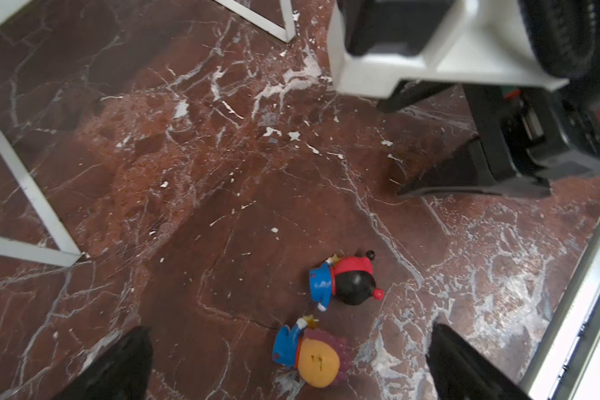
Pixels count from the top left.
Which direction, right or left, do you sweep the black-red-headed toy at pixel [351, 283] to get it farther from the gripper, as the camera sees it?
right
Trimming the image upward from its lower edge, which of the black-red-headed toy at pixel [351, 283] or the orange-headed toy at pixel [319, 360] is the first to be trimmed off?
the orange-headed toy
